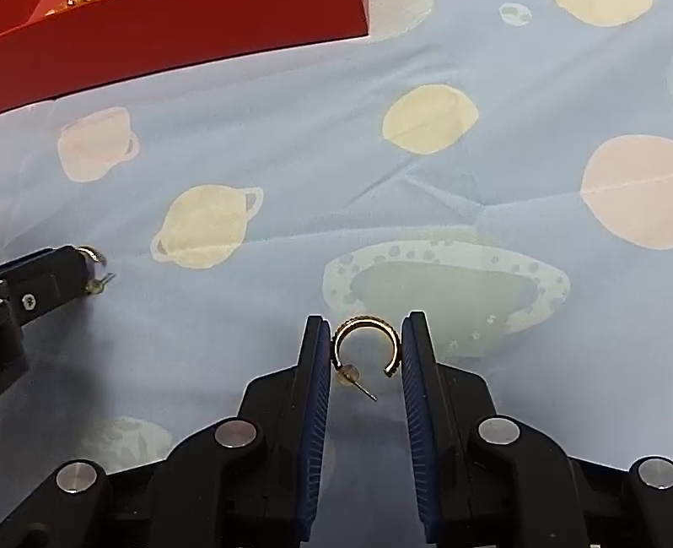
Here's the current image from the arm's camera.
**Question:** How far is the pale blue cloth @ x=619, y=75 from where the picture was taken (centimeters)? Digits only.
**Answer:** 16.7

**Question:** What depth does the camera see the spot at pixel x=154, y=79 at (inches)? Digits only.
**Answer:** 8.6

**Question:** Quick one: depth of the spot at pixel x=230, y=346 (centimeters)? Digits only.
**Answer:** 16.2

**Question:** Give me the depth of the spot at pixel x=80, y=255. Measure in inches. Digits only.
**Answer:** 6.9

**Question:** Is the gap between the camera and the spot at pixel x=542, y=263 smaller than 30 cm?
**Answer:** Yes.

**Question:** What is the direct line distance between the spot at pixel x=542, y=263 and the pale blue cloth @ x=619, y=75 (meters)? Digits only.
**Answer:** 0.086

